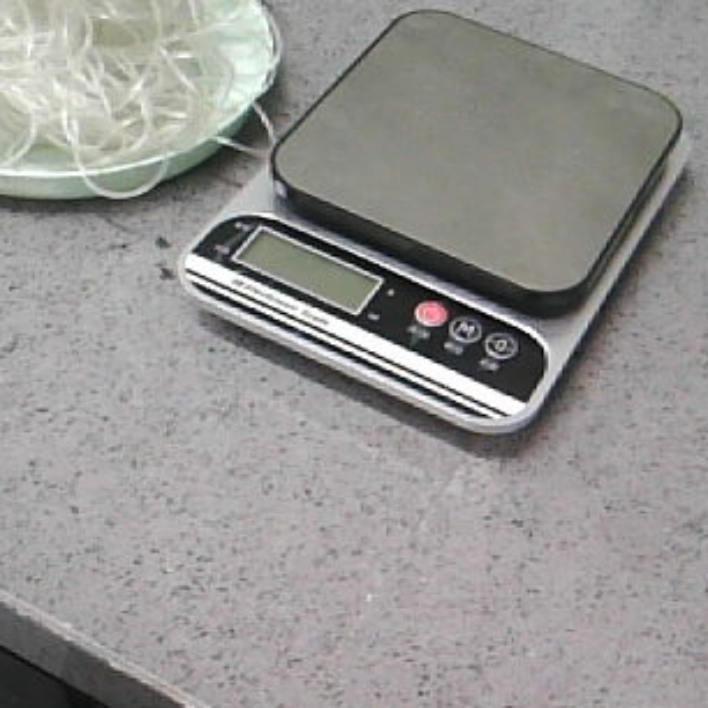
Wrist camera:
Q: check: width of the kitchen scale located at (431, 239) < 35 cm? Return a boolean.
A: True
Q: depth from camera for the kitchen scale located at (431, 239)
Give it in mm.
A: 433
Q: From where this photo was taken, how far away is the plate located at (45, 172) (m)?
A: 0.461
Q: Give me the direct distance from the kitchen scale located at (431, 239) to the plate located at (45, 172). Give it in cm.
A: 16.1
